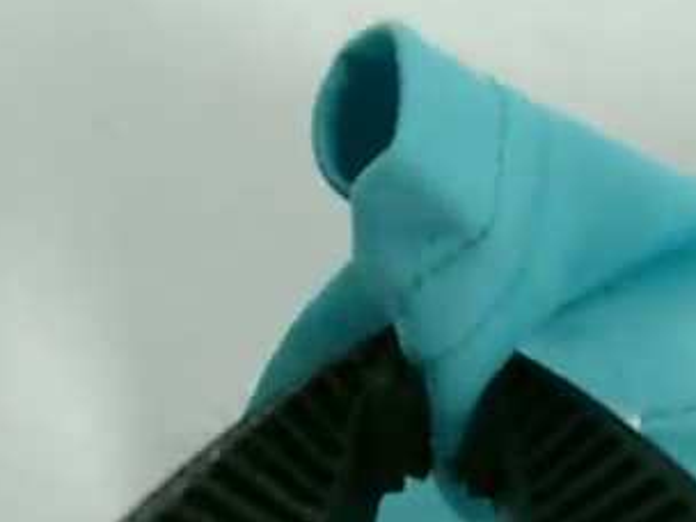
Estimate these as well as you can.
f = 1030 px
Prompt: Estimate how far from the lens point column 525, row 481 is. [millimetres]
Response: 105 millimetres

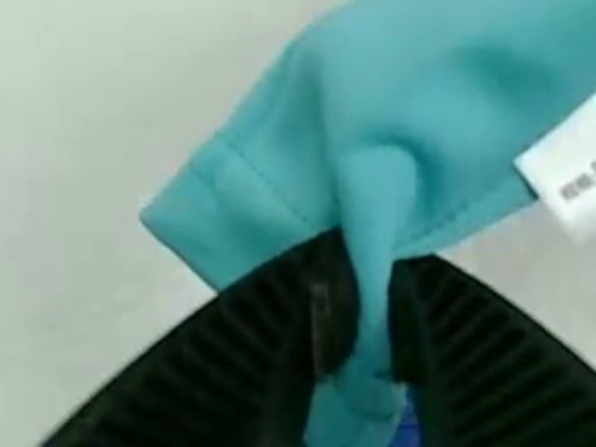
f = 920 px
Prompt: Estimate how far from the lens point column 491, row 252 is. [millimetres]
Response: 306 millimetres

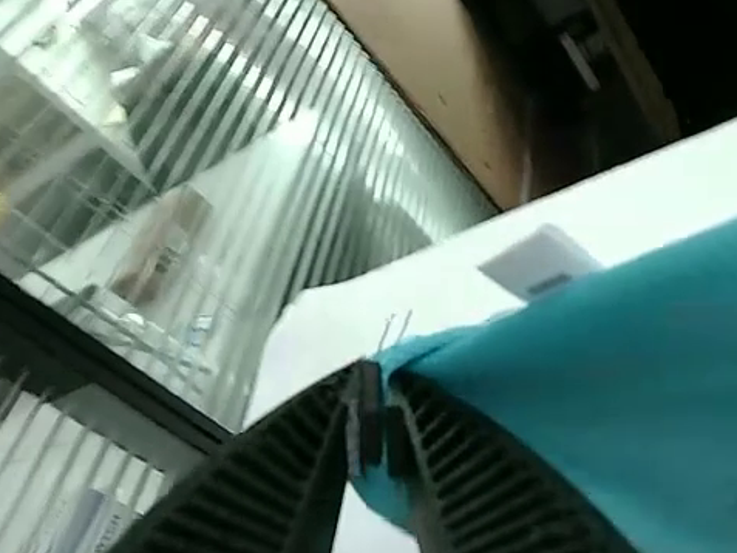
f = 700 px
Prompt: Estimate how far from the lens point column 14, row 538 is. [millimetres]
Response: 696 millimetres

